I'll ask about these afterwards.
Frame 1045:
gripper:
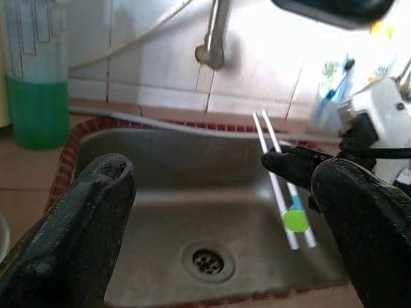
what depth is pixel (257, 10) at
~52 cm
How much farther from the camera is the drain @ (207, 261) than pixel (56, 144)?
~11 cm
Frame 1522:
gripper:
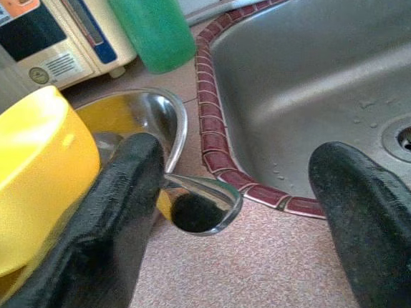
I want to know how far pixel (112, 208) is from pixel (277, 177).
~29 cm
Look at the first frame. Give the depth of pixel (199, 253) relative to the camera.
~46 cm
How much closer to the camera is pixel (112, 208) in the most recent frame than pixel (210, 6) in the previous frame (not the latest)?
42 cm
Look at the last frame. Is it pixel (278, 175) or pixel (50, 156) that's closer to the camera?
pixel (50, 156)
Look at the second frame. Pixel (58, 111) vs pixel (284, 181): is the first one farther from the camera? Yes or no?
no
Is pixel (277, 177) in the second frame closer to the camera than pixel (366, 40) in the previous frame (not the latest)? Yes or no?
yes
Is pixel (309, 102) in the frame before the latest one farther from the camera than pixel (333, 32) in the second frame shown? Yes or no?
yes
